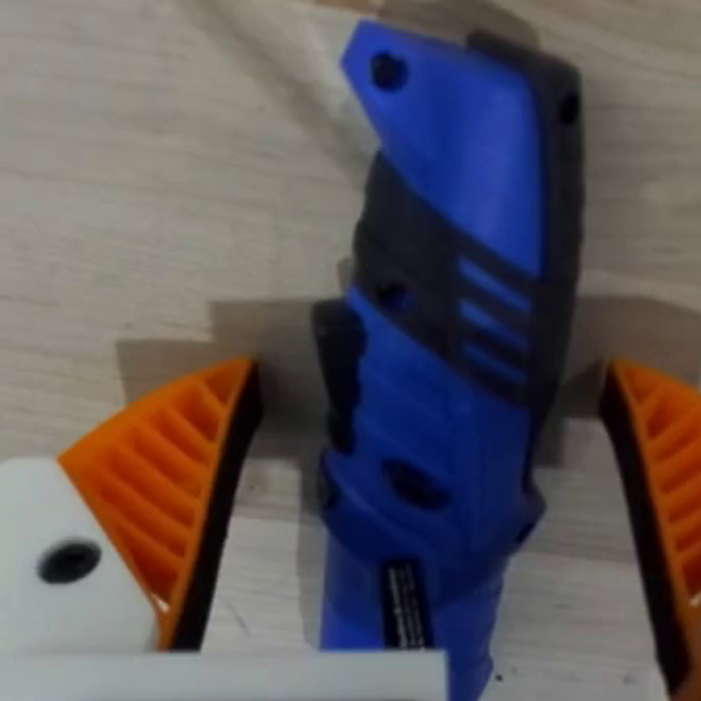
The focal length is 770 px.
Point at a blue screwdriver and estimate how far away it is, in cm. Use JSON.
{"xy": [444, 333], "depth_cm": 15.7}
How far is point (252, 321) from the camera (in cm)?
19.8
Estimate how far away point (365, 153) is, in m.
0.178
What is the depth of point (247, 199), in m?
0.182
